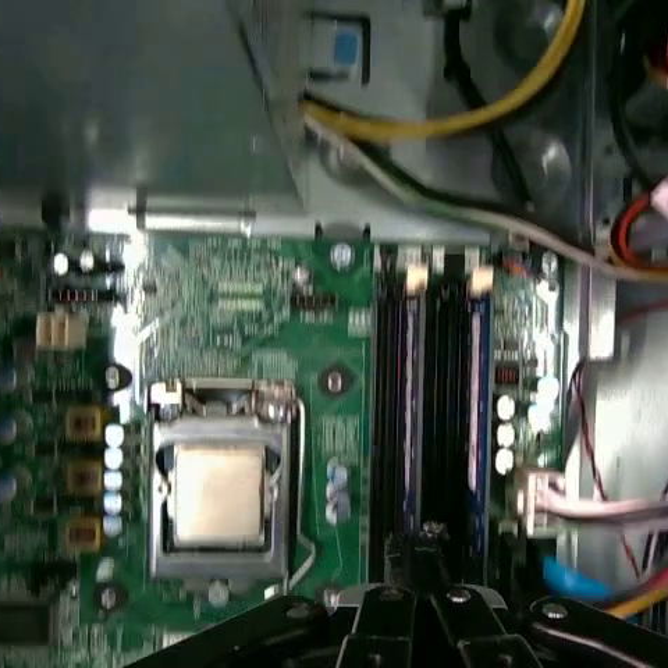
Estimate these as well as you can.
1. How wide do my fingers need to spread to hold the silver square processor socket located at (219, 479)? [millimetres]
around 30 mm
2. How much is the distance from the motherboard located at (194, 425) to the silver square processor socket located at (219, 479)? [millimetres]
around 20 mm
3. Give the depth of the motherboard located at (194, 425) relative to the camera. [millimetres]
around 183 mm
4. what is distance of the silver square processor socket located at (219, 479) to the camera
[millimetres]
around 183 mm
